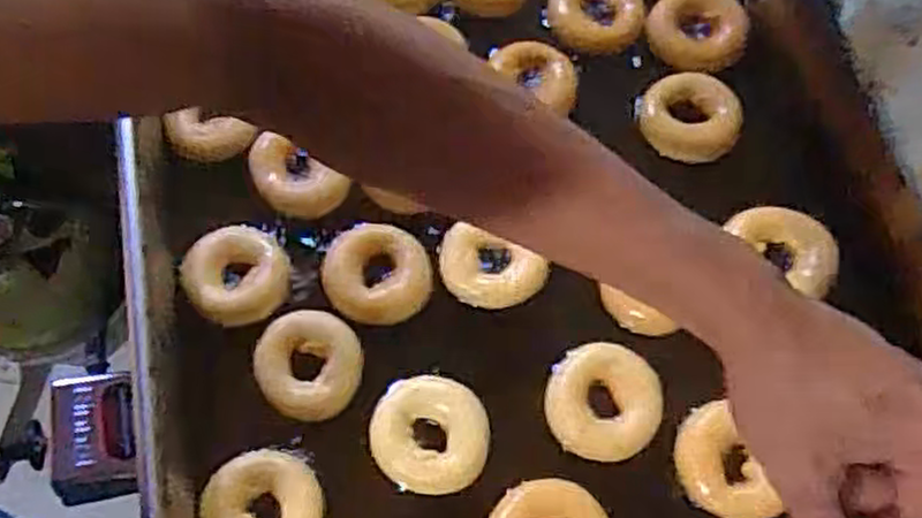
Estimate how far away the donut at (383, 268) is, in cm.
59.8
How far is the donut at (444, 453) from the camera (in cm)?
54.8
